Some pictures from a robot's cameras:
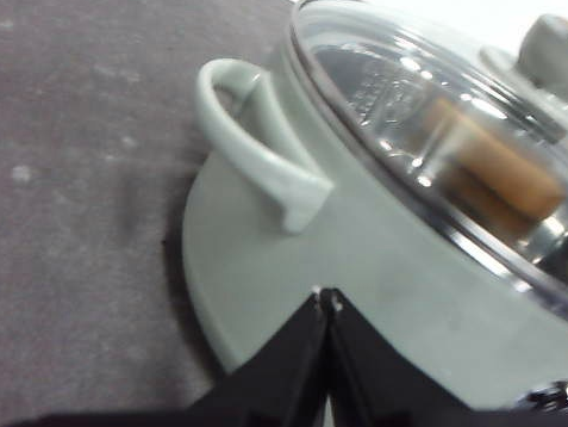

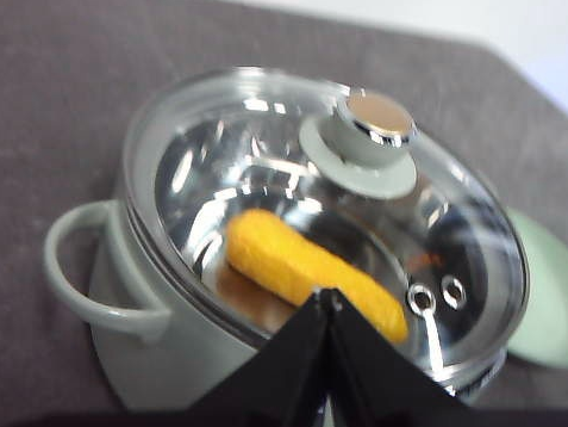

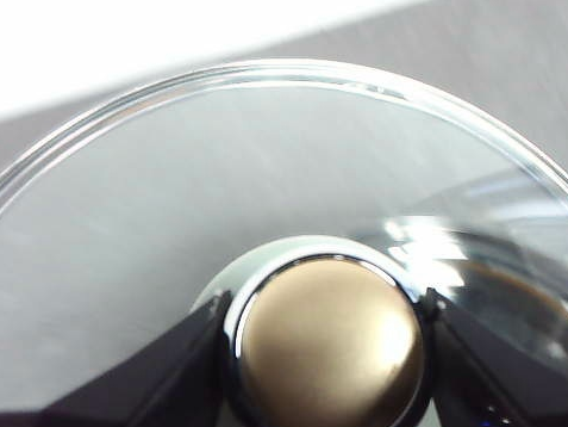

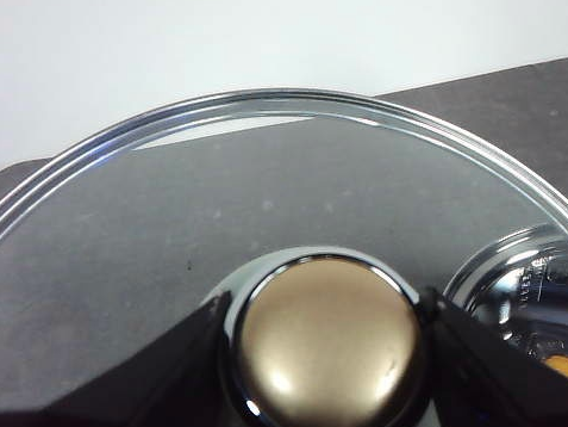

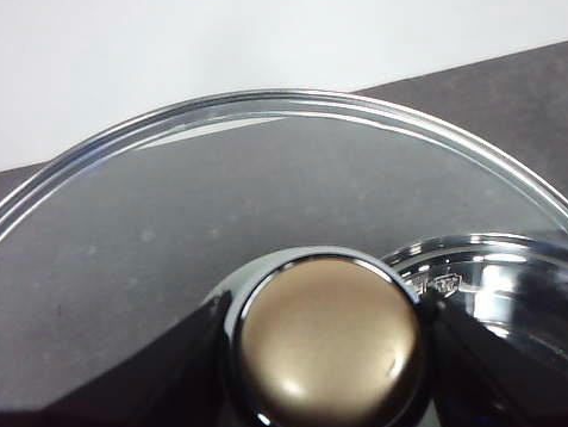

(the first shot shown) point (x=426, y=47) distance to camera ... 0.33 m
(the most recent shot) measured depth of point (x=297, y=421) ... 0.10 m
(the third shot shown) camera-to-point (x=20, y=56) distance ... 0.62 m
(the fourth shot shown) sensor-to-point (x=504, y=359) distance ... 0.09 m
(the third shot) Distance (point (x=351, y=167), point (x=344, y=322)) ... 0.48 m
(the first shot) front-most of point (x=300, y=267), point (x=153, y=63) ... point (x=300, y=267)
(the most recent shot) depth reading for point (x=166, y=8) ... 0.67 m
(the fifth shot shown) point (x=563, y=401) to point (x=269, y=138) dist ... 0.70 m
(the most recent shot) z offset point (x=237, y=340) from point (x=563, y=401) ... 0.03 m
